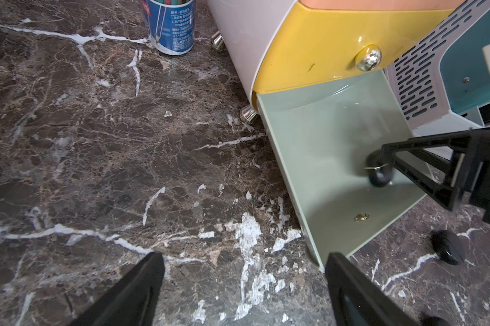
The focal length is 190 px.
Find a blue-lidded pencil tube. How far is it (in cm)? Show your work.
Location: (169, 15)
Endpoints: (144, 17), (194, 17)
Size in pixels = 194 - 144 = 50 px
Physical size ≈ 6.1 cm
Depth = focal length × physical size / size in pixels = 190 × 6.1 / 50 = 23.2 cm
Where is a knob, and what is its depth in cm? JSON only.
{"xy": [369, 57], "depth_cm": 18.6}
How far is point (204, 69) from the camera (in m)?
0.297
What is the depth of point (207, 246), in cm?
22.1
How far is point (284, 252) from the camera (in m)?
0.246
